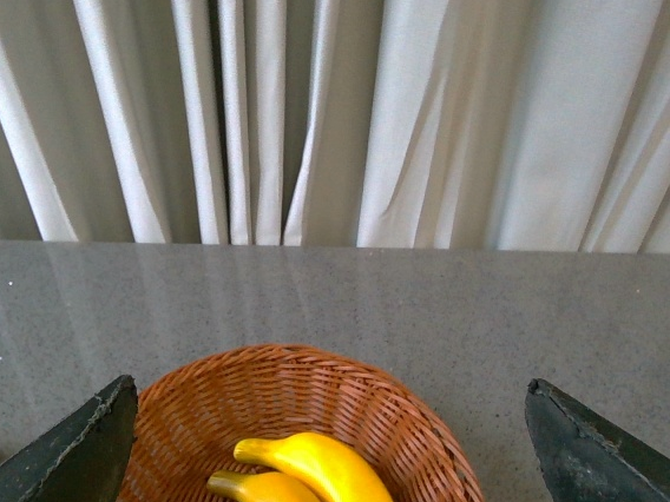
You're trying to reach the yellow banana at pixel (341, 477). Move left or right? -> right
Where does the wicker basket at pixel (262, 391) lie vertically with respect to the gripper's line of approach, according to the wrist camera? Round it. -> down by 7 inches
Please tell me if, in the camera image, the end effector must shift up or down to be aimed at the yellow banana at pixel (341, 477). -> down
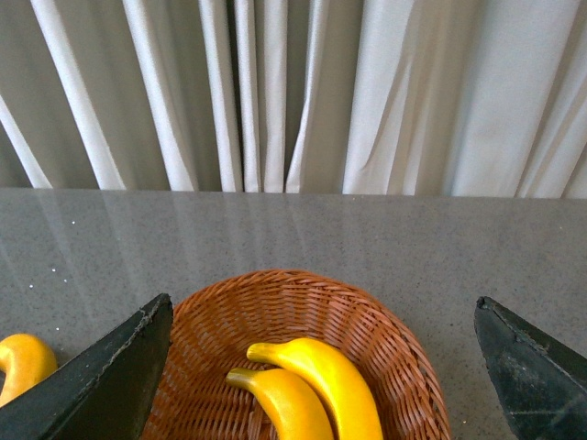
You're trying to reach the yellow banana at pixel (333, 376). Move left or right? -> right
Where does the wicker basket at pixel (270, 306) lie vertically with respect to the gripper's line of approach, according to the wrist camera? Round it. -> down by 7 inches
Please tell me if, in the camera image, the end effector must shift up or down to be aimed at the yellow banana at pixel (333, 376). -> down
